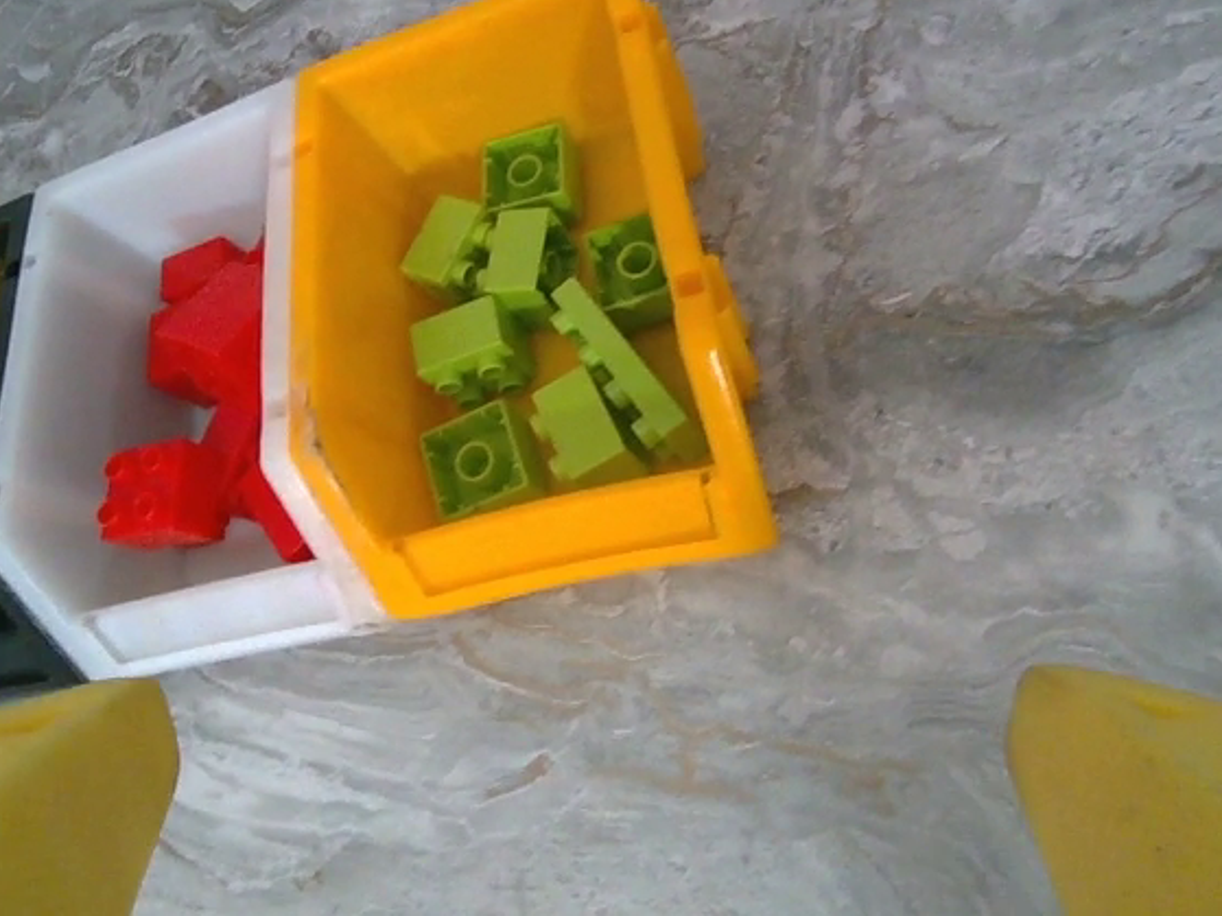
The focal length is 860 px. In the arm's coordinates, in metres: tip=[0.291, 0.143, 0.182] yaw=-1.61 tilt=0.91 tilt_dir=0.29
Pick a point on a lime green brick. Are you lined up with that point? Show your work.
Lime green brick: at (484, 466)
Spot straight below the gripper: (825, 736)
Offset right in the picture: about -0.098 m
Offset up in the picture: about 0.086 m
Picture right, in the arm's axes = (cos(yaw), sin(yaw)) = (cos(-1.61), sin(-1.61)) = (-0.039, -0.999)
Picture up, in the arm's axes = (-sin(yaw), cos(yaw)) = (0.999, -0.039)
Move = offset right * picture right + offset up * picture up = -0.098 * (-0.039, -0.999) + 0.086 * (0.999, -0.039) = (0.090, 0.095) m
Target = tip + move = (0.291, 0.143) + (0.090, 0.095) = (0.381, 0.238) m
Distance to move = sqrt(0.090^2 + 0.095^2) = 0.131 m
Lined up (within 0.02 m)? 0.131 >= 0.02, so no
